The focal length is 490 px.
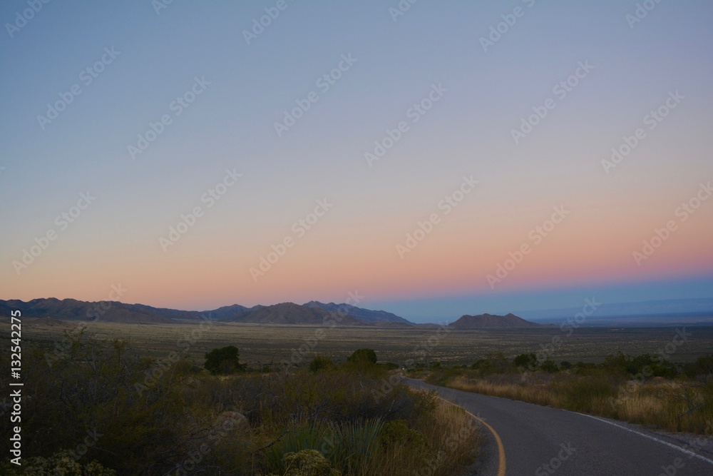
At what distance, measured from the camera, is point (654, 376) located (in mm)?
28969

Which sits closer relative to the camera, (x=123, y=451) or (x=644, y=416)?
(x=123, y=451)

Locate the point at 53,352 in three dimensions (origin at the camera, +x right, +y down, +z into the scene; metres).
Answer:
(-3.51, 1.32, 5.69)

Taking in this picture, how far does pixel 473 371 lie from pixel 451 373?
331cm

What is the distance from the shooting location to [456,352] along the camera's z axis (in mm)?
79250

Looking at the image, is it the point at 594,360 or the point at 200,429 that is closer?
the point at 200,429

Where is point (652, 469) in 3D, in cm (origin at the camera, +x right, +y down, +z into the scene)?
(502, 394, 836)

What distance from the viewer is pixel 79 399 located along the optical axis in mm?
5242

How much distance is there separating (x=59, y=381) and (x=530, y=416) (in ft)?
50.3

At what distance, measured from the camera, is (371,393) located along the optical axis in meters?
11.0

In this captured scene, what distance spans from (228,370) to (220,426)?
92.0 feet

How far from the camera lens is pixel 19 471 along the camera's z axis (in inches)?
171

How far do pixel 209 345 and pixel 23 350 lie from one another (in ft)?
226

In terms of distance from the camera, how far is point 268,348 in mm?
70000

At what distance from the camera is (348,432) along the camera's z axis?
826cm

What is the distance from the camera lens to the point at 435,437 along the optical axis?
10.9 metres

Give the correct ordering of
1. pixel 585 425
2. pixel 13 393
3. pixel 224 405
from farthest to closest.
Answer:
pixel 585 425, pixel 224 405, pixel 13 393

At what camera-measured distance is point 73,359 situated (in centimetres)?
560

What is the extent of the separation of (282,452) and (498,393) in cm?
2247

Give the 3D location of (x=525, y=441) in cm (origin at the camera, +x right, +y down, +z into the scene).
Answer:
(412, 495, 1198)

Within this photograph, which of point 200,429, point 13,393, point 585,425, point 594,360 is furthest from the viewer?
point 594,360

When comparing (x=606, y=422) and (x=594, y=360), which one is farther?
(x=594, y=360)

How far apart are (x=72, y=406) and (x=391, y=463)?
4.76 m
